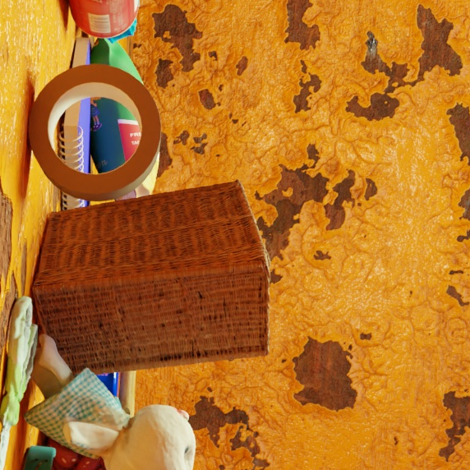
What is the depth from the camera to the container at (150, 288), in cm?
65.6
